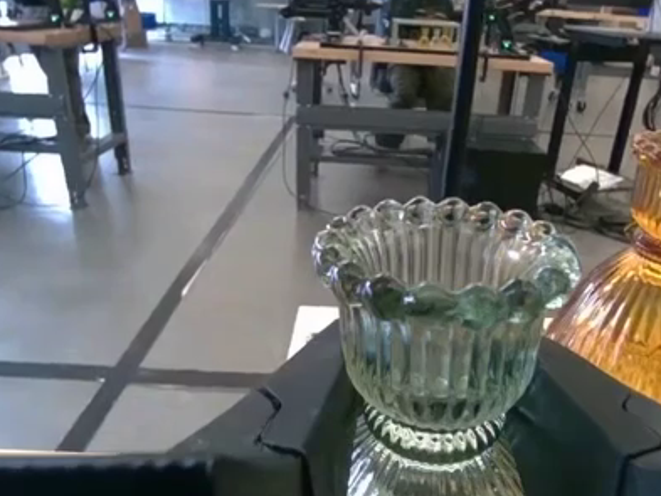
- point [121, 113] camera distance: 3.4 m
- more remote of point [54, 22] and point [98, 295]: point [54, 22]
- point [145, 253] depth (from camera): 2.4 m
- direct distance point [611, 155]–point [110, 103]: 2.9 m
